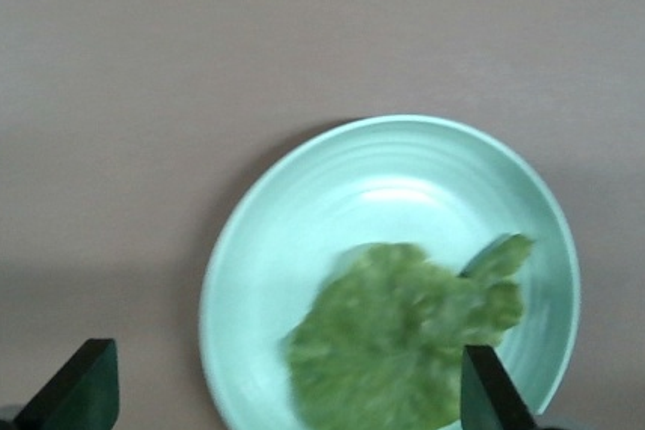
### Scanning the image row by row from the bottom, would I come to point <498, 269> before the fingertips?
no

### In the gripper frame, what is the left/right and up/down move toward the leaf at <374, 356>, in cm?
right by 3.5 cm / down by 5.6 cm

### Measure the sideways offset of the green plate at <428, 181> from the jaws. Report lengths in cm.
right by 6.4 cm

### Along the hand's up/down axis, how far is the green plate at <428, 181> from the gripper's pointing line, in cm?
up by 3.3 cm

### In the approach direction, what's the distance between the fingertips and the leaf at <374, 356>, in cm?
13.4 cm

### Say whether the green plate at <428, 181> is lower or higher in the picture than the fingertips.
higher

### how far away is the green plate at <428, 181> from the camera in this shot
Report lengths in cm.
31.1 cm

